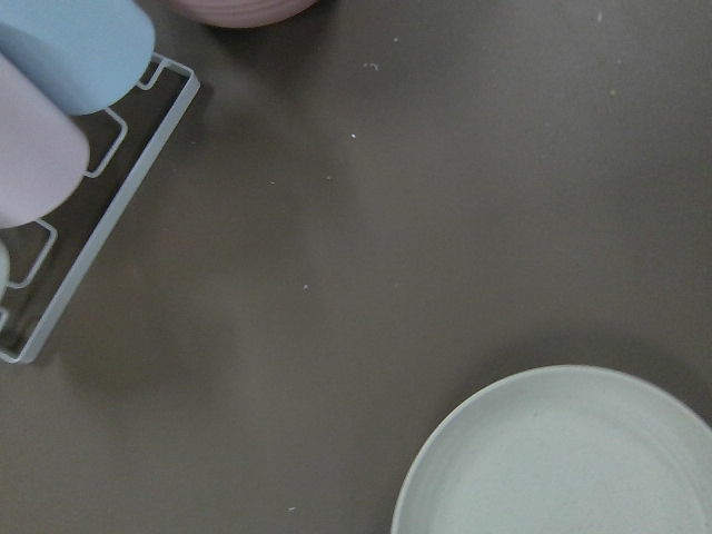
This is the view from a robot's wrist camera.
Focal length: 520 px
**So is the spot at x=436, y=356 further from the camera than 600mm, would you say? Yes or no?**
no

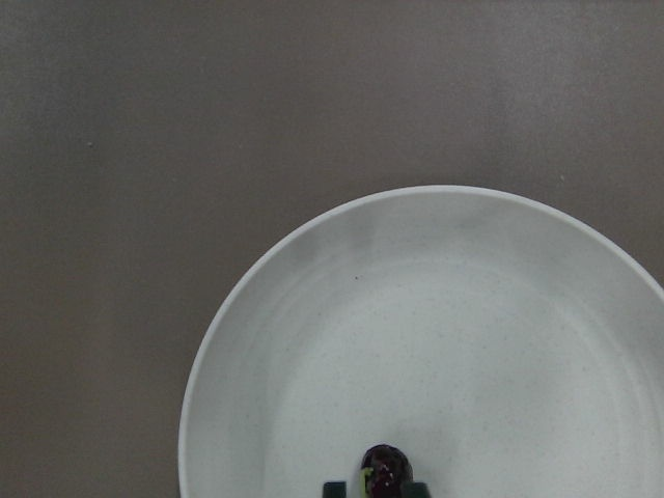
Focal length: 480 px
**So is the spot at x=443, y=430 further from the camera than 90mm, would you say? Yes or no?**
yes

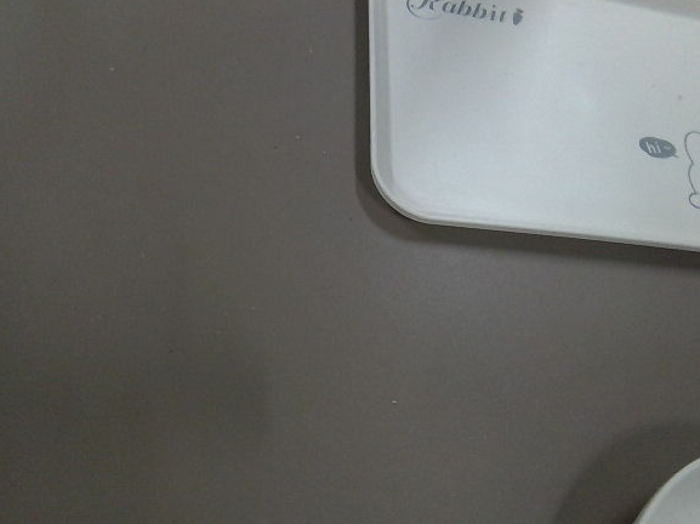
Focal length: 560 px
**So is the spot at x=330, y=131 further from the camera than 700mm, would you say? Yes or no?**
no

